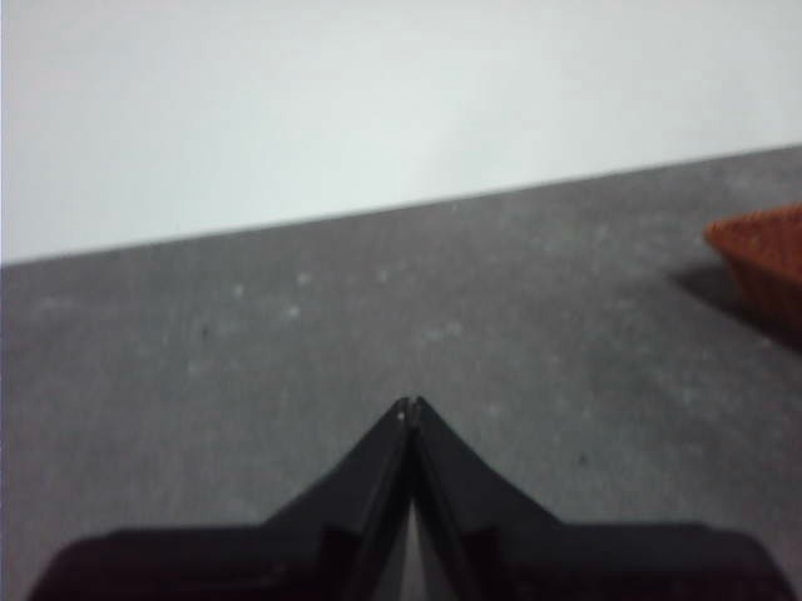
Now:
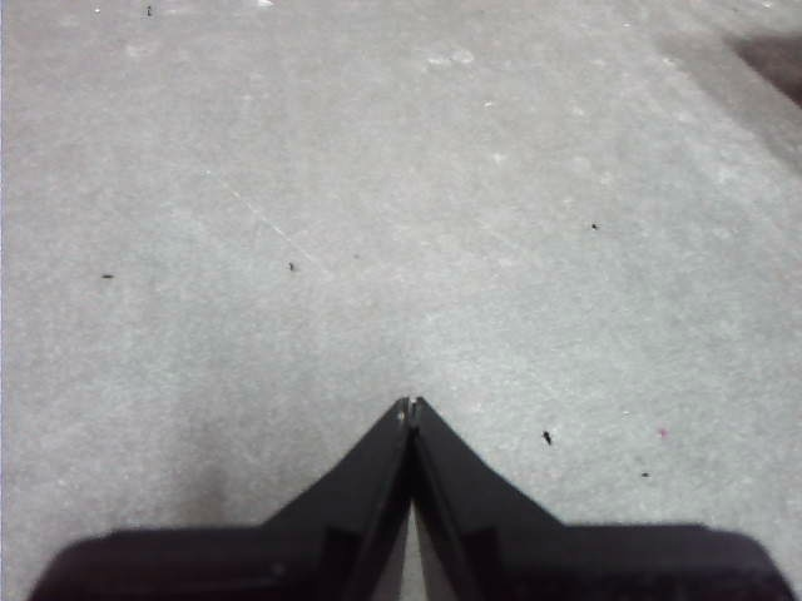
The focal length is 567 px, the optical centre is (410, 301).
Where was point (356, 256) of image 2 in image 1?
hidden
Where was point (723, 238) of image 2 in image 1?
[694, 457]
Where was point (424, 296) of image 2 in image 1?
hidden
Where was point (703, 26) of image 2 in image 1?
[647, 270]
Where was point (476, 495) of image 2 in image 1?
on the gripper
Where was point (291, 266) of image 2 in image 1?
hidden
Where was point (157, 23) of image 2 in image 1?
[212, 342]
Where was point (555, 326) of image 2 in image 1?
hidden
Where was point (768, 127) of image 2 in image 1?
[716, 348]
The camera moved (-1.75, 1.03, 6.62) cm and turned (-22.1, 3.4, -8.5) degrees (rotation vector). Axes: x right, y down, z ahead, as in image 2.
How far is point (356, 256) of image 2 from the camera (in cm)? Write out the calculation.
Match in image 1: hidden, so can't triangulate
Depth by eye ~ 24.8 cm
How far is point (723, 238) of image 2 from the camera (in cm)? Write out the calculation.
Match in image 1: (694, 457)
Lens distortion: small
Corrected for the turn = (694, 457) rotated by (22.1, -3.4, 8.5) degrees = (634, 269)
Shift in x = 634 - 723 = -89 px
Pixels from centre = 634 - 410 = 224 px
Depth = (focal length * move right - pixels from centre * move ahead) / shift = (567 * (-1.75) - 224 * 6.62) / (-89) = (-992.25 - 1482.88) / (-89) = -2475.13 / (-89) = 27.8 cm
